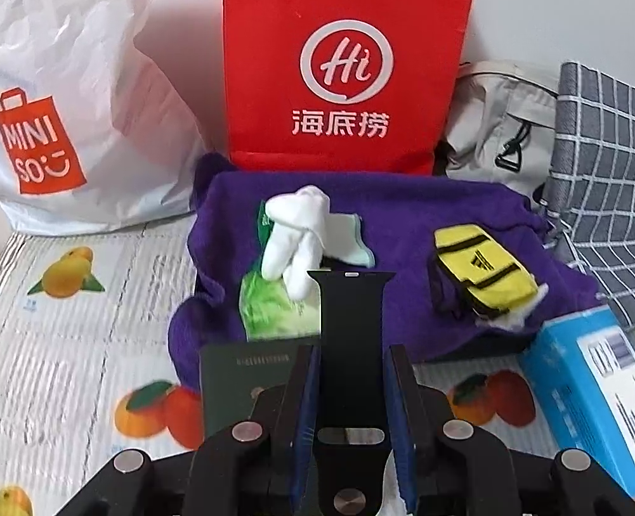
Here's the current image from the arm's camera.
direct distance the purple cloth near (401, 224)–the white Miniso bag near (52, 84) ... 14 inches.
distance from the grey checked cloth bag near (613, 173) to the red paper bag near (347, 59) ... 13 inches.
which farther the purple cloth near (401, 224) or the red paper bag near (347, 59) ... The purple cloth.
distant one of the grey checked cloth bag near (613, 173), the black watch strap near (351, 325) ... The grey checked cloth bag.
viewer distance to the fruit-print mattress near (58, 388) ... 10 inches.
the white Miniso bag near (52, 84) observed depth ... 9 inches.
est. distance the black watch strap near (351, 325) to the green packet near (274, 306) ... 6 inches.
